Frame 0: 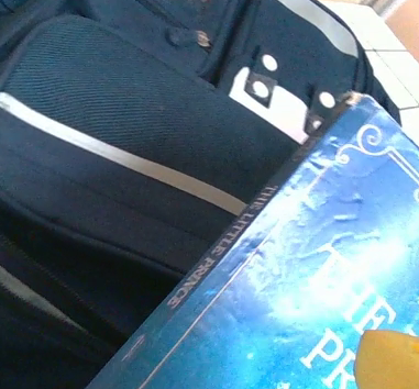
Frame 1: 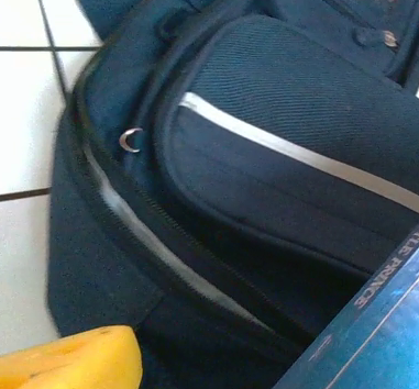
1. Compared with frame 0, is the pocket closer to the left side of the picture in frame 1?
no
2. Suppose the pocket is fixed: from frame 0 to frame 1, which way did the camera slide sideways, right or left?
left
